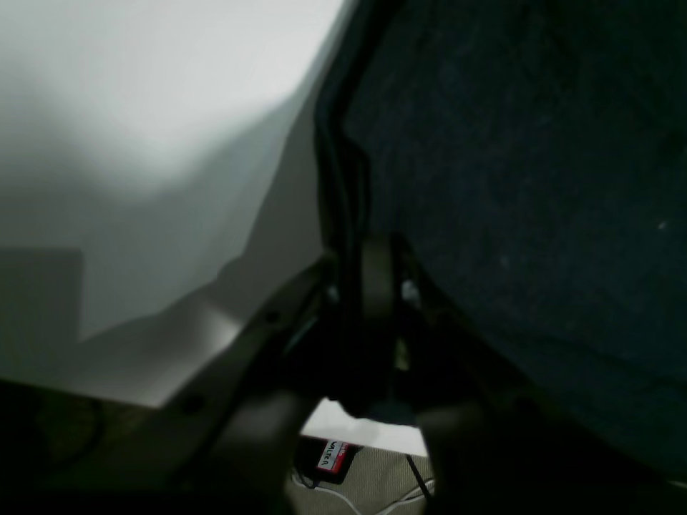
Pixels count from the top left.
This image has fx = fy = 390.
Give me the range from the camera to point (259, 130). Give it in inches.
4.9in or so.

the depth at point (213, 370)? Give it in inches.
Around 2.7in.

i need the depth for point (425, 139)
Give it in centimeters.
12.8cm.

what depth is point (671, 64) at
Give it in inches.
Approximately 6.0in.

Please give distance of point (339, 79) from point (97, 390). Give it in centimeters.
About 12.5cm.

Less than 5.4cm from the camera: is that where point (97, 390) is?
no

